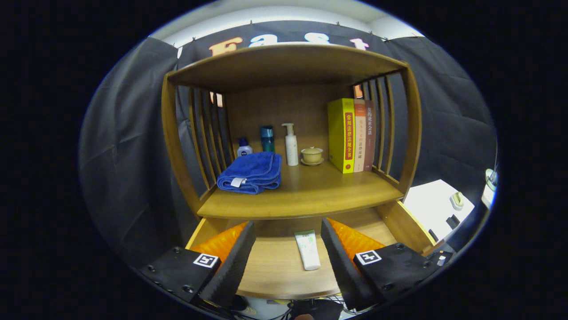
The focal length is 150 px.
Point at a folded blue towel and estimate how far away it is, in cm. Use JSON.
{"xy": [252, 171], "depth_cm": 40.0}
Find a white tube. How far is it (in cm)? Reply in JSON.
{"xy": [308, 249], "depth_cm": 29.6}
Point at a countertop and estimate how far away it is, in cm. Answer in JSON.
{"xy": [306, 189], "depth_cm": 38.9}
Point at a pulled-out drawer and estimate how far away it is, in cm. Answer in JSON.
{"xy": [399, 224], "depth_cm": 26.4}
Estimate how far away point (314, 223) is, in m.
0.402
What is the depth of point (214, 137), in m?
0.437
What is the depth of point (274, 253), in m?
0.302
